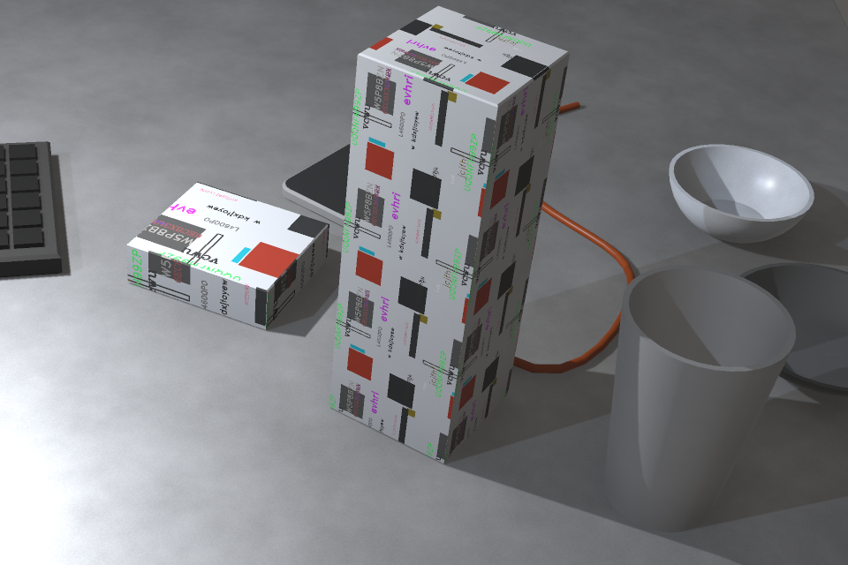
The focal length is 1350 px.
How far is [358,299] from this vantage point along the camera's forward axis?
2.150 ft

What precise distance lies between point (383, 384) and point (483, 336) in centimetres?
5.8

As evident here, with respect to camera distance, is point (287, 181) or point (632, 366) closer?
point (632, 366)

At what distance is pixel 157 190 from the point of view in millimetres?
855

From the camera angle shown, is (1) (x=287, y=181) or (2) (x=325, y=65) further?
(2) (x=325, y=65)

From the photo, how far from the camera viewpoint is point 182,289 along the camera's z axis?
759mm

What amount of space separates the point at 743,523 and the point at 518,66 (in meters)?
0.255

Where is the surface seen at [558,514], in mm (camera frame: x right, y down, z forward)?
(66, 113, 658)

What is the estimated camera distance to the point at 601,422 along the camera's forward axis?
0.717 metres

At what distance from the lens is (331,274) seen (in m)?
0.800

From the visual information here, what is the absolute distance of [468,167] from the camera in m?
0.582

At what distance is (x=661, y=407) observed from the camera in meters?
0.605

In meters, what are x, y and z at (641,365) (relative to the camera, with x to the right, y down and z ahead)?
(0.097, 0.037, 0.602)

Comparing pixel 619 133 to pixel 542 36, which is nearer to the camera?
pixel 619 133

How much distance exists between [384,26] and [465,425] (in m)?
0.491

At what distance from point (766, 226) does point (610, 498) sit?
0.254 m

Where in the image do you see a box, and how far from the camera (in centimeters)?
(228,254), 75.9 centimeters

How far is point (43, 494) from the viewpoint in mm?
634
